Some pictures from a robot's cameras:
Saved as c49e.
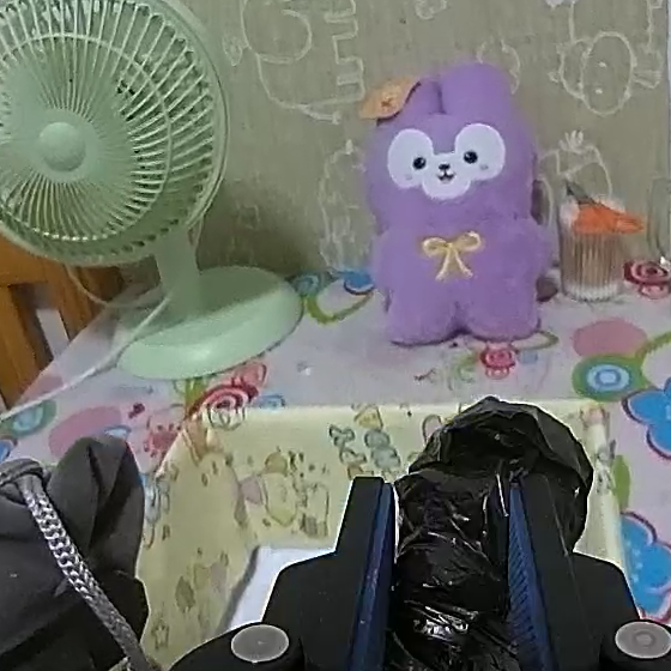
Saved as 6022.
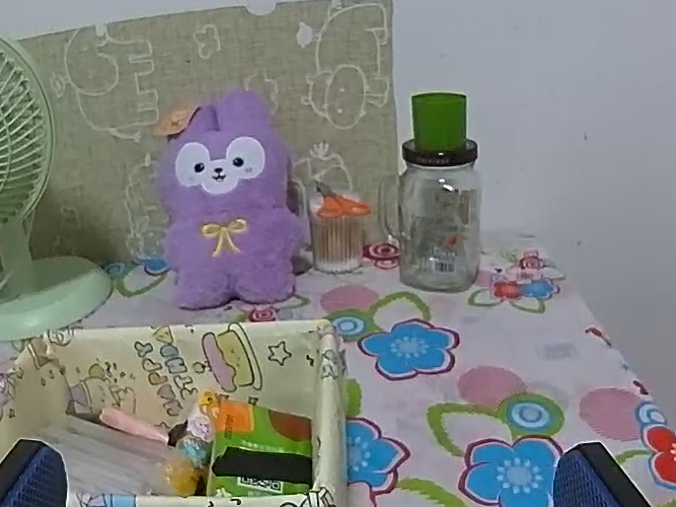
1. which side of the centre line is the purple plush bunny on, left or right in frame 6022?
Left.
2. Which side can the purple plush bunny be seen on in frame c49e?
Right.
